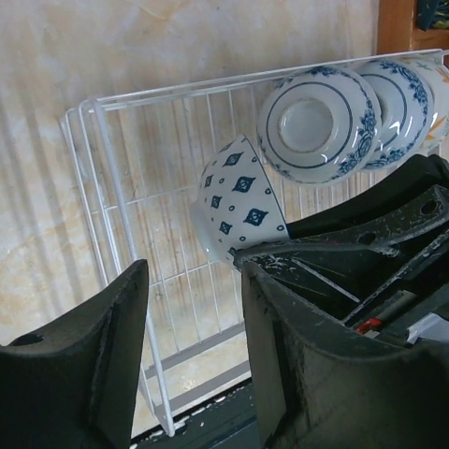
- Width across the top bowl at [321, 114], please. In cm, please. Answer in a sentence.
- To grasp the top bowl at [321, 114], the gripper must open about 10.5 cm.
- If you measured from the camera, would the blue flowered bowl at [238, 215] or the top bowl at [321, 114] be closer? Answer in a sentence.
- Checking the blue flowered bowl at [238, 215] against the top bowl at [321, 114], the one with less depth is the blue flowered bowl.
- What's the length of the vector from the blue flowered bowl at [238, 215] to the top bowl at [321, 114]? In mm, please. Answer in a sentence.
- Between the blue flowered bowl at [238, 215] and the top bowl at [321, 114], the distance is 142 mm.
